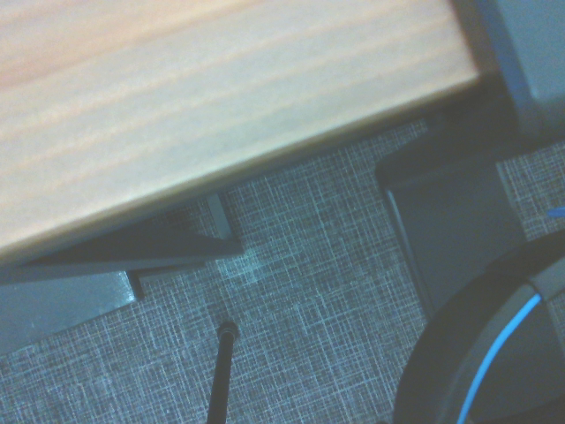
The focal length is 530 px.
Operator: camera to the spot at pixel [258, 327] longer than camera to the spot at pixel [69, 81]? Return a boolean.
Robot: True
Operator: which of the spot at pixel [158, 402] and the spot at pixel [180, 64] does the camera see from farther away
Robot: The farther one is the spot at pixel [158, 402].
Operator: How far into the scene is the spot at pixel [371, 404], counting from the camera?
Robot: The depth is 822mm.
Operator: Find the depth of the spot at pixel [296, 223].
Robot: Somewhere near 832mm.
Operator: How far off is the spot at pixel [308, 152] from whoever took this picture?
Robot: 90mm from the camera.
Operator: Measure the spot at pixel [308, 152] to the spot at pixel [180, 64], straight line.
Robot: Approximately 25mm.
